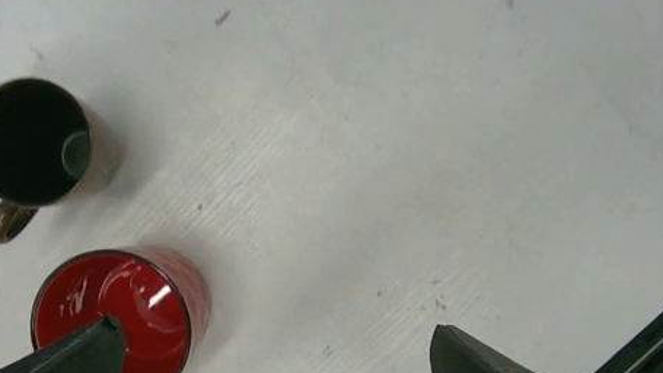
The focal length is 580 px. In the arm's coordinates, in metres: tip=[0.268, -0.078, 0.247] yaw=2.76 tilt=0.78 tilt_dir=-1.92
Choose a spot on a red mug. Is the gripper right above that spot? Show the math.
Red mug: at (153, 327)
Spot straight below the gripper: (300, 260)
Error right in the image ≈ -0.100 m
Error up in the image ≈ -0.047 m
Image right, in the arm's axes = (cos(yaw), sin(yaw)) = (cos(2.76), sin(2.76)) = (-0.928, 0.372)
Image up, in the arm's axes = (-sin(yaw), cos(yaw)) = (-0.372, -0.928)
Move = error right · image right + error up · image up = -0.100 · (-0.928, 0.372) + (-0.047) · (-0.372, -0.928) = (0.110, 0.006) m
New position = tip + move = (0.268, -0.078) + (0.110, 0.006) = (0.378, -0.072) m
Length of the move = √(0.110² + 0.006²) = 0.110 m
Lined up (within 0.02 m)? 0.110 ≥ 0.02, so no
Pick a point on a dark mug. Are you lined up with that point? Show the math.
Dark mug: at (31, 144)
Spot straight below the gripper: (300, 260)
Error right in the image ≈ -0.158 m
Error up in the image ≈ 0.070 m
Image right, in the arm's axes = (cos(yaw), sin(yaw)) = (cos(2.76), sin(2.76)) = (-0.928, 0.372)
Image up, in the arm's axes = (-sin(yaw), cos(yaw)) = (-0.372, -0.928)
Move = error right · image right + error up · image up = -0.158 · (-0.928, 0.372) + 0.070 · (-0.372, -0.928) = (0.121, -0.124) m
New position = tip + move = (0.268, -0.078) + (0.121, -0.124) = (0.389, -0.202) m
Length of the move = √(0.121² + (-0.124)²) = 0.173 m
Lined up (within 0.02 m)? 0.173 ≥ 0.02, so no
